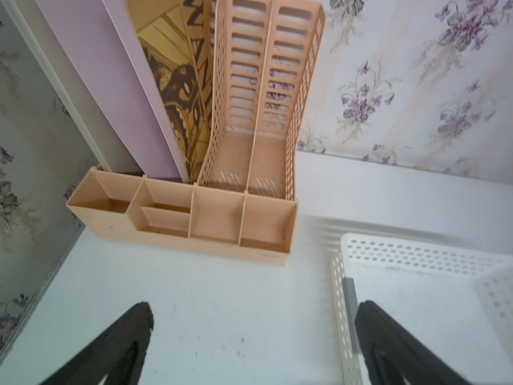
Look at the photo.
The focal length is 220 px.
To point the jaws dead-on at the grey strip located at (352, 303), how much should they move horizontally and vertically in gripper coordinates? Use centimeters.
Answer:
right 12.1 cm / down 15.2 cm
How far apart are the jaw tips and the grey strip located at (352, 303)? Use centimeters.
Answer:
22.7 cm
